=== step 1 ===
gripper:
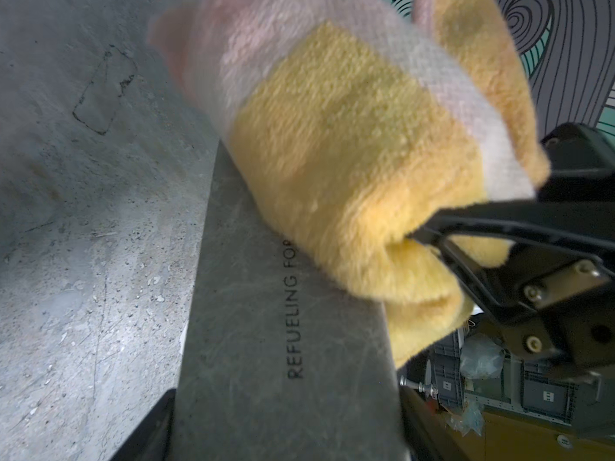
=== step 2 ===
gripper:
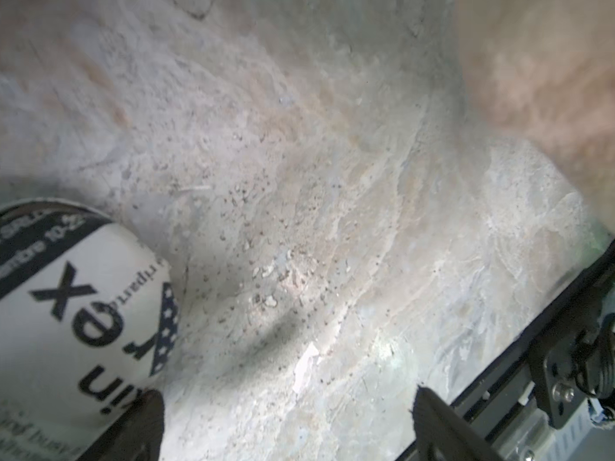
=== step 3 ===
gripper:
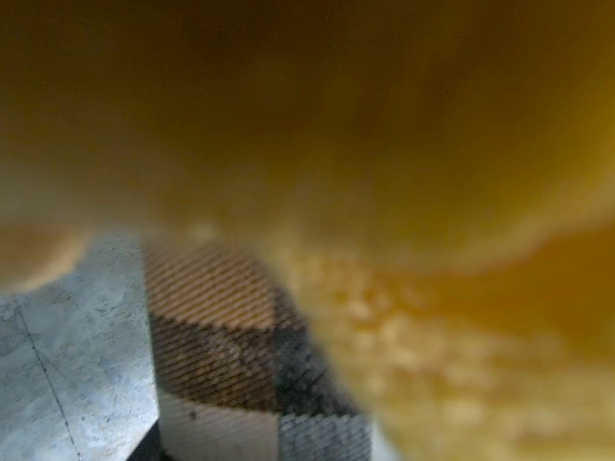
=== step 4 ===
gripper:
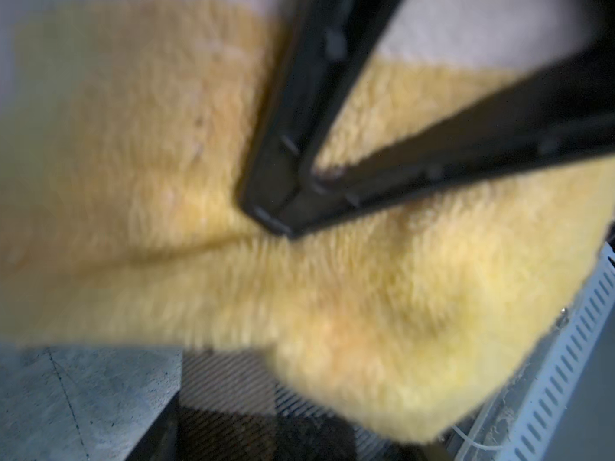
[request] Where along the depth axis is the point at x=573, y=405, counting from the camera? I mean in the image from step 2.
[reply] 22.7 centimeters
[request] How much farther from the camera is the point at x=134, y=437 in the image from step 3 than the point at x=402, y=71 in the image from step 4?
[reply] 8.4 centimeters
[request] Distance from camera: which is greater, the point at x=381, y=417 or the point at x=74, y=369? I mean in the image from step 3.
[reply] the point at x=74, y=369
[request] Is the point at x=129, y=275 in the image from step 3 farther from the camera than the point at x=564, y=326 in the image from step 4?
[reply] nope
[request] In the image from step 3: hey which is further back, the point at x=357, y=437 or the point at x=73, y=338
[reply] the point at x=73, y=338
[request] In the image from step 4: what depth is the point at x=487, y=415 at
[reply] 22.5 centimeters
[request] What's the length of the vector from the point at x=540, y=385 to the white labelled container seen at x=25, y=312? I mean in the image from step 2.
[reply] 28.3 centimeters
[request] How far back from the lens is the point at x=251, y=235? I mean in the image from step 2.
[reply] 11.6 centimeters
